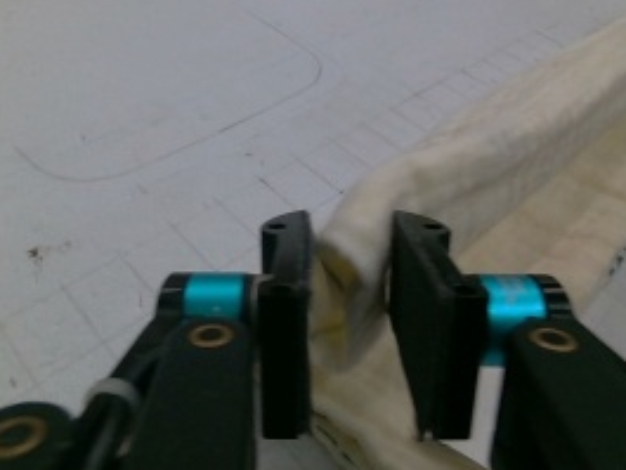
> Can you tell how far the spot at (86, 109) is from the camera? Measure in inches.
about 8.2 inches
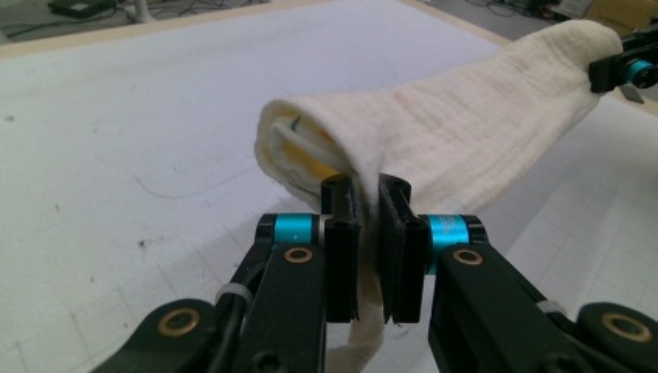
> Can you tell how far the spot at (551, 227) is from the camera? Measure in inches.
about 9.1 inches
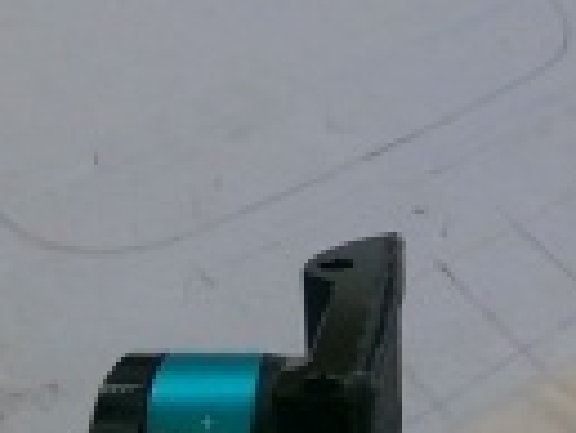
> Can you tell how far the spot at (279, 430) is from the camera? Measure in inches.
about 2.9 inches
